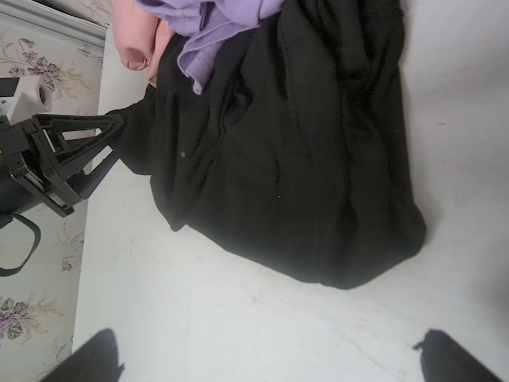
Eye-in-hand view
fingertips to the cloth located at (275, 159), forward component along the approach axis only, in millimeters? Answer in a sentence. The cloth located at (275, 159) is 106 millimetres ahead.
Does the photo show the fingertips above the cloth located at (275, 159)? No.
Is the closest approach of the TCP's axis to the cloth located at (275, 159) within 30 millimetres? yes
